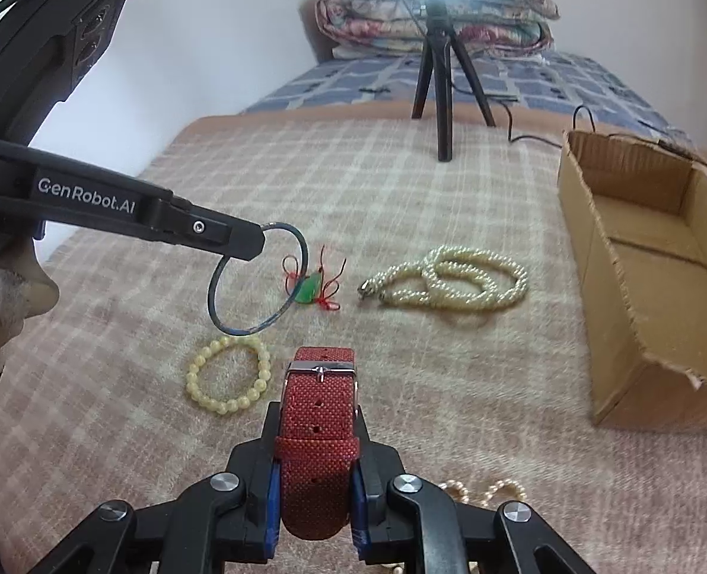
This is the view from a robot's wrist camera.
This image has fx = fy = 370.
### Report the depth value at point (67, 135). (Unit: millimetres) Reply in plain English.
The camera sees point (67, 135) at a depth of 388 millimetres.

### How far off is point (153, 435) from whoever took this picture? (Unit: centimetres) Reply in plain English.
In camera coordinates, point (153, 435) has a depth of 19.4 centimetres.

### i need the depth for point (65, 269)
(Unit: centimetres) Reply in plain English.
The camera is separated from point (65, 269) by 35.6 centimetres.

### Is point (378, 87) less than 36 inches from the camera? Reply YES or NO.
YES

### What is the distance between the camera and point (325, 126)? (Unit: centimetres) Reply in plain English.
The distance from the camera to point (325, 126) is 50.5 centimetres.

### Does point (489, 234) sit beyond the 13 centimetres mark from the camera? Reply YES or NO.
YES

